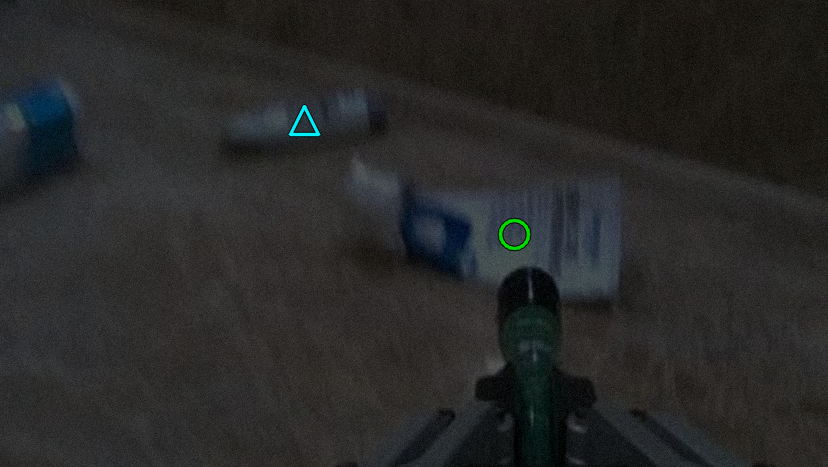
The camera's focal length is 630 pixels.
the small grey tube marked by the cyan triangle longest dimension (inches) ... 4
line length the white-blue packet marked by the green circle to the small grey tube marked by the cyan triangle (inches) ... 7
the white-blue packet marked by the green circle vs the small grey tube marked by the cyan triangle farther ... small grey tube
